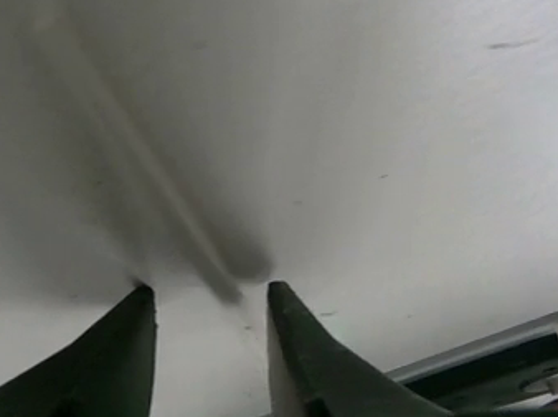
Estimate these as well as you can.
Operator: What is the distance between the camera and pixel (238, 346), in cm?
Robot: Its depth is about 19.5 cm.
Operator: What distance separates pixel (88, 124) from the camera, in cm?
Robot: The depth is 9.2 cm.
Operator: What depth does the camera see pixel (139, 88) at, in cm?
Robot: 8.8 cm from the camera.
